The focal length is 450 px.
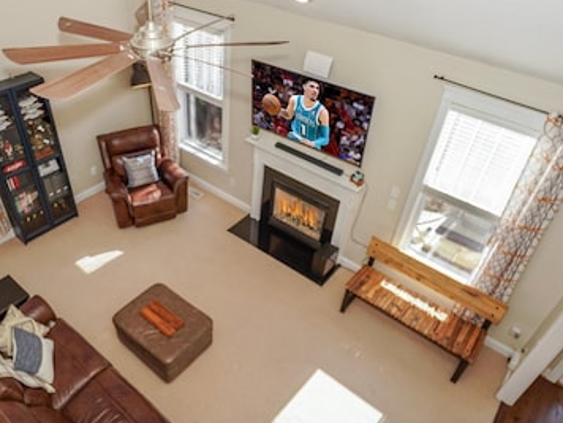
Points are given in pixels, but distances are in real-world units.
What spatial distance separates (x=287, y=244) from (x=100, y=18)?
365 centimetres

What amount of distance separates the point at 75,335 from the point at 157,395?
0.96 meters

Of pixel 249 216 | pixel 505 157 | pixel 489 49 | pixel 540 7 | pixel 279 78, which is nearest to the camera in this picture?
pixel 540 7

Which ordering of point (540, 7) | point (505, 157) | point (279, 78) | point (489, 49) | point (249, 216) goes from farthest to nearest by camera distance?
point (249, 216)
point (279, 78)
point (505, 157)
point (489, 49)
point (540, 7)

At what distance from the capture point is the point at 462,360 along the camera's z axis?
4.46 metres

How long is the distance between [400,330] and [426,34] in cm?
301

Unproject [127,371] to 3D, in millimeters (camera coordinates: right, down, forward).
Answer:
(-1530, 1575, 4257)

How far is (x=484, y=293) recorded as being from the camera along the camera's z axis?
15.2 feet

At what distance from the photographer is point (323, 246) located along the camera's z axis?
559cm

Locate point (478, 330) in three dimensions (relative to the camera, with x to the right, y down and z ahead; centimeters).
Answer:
(194, 119, 467)

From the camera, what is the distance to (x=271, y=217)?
6.05 meters

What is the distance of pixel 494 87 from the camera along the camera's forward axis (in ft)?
12.8

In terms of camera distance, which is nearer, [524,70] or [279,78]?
[524,70]

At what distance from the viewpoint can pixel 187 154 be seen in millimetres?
6591

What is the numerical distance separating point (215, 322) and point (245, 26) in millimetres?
3250

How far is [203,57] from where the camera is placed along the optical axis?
224 inches

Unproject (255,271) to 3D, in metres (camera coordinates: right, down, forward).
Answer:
(-0.34, 0.74, 5.52)

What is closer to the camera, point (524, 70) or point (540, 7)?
point (540, 7)

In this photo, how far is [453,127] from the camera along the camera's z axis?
429 cm

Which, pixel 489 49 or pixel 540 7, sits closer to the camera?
pixel 540 7

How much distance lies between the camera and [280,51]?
16.0 feet

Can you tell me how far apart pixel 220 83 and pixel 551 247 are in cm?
399

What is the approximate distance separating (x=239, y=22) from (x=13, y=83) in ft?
8.36
